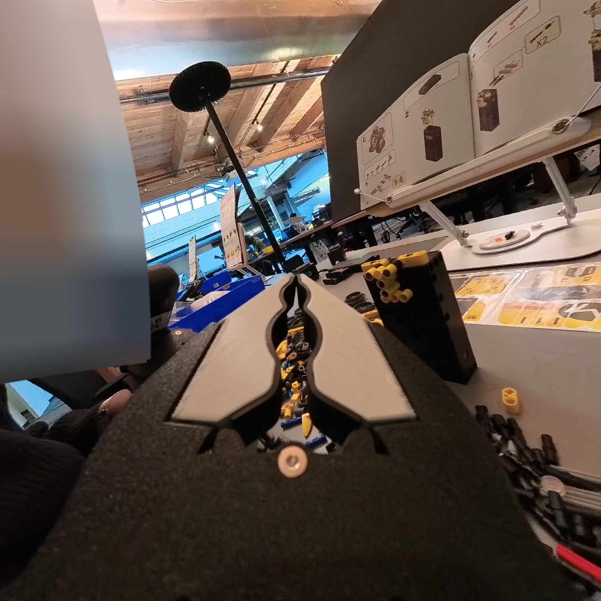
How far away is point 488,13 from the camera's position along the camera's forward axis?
0.278m

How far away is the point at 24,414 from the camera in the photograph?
3.796 meters

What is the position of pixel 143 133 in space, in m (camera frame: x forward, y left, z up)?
(4.343, 2.684, 2.847)

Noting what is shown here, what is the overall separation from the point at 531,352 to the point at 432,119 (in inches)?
11.93

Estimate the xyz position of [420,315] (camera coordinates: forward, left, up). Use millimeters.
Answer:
(197, -92, -12)

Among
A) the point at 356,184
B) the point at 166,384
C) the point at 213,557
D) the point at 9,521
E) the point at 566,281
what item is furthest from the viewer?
the point at 356,184

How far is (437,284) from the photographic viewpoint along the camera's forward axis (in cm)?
18.0

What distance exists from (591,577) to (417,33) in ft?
1.714

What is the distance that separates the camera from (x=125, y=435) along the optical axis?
0.060 meters

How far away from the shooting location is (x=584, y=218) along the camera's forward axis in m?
0.355

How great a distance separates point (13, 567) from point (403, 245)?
0.769 metres

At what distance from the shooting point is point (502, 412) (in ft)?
0.550

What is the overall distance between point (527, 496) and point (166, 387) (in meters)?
0.165

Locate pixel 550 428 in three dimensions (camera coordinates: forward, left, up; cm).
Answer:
(14.8, -14.4, -7.4)

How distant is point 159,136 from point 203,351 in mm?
6023

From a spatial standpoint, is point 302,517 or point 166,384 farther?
point 166,384

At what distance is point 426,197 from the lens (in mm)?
363

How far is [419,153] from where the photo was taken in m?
0.350

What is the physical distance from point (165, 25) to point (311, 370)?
3168 mm

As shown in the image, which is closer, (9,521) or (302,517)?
(302,517)

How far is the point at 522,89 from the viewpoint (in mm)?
259

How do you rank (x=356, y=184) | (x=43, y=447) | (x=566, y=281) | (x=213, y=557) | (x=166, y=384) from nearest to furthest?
1. (x=213, y=557)
2. (x=166, y=384)
3. (x=43, y=447)
4. (x=566, y=281)
5. (x=356, y=184)

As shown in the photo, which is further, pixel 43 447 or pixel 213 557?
pixel 43 447
